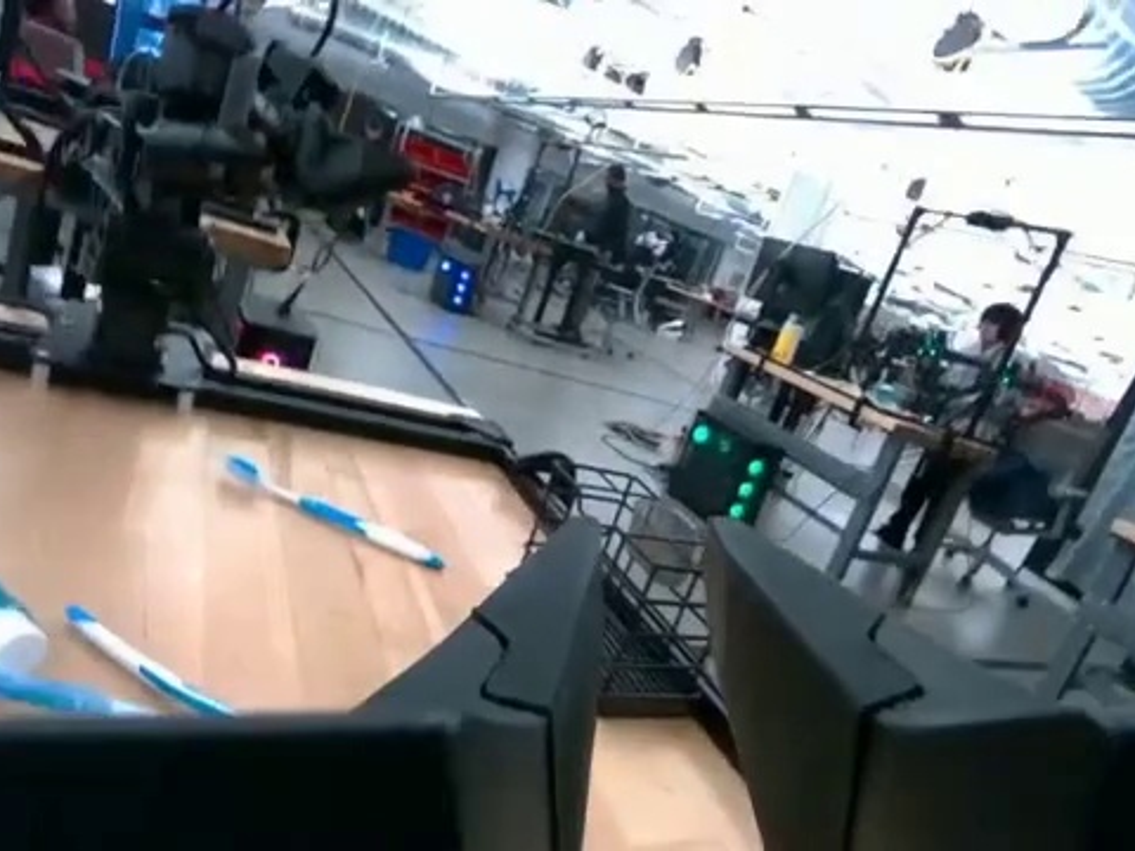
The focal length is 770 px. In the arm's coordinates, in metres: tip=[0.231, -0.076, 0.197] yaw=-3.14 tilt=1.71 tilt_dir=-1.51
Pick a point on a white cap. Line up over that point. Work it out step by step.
White cap: at (8, 639)
Spot straight below the gripper: below the picture
Error right in the picture ≈ -0.204 m
Error up in the picture ≈ 0.193 m
Picture right, in the arm's axes = (cos(yaw), sin(yaw)) = (cos(-3.14), sin(-3.14)) = (-1.000, -0.002)
Picture up, in the arm's axes = (-sin(yaw), cos(yaw)) = (0.002, -1.000)
Move = error right × picture right + error up × picture up = -0.204 × (-1.000, -0.002) + 0.193 × (0.002, -1.000) = (0.204, -0.193) m
New position = tip + move = (0.231, -0.076) + (0.204, -0.193) = (0.435, -0.269) m
Distance to move = √(0.204² + (-0.193)²) = 0.281 m
Lined up before moving (within 0.02 m)? 0.281 ≥ 0.02, so no
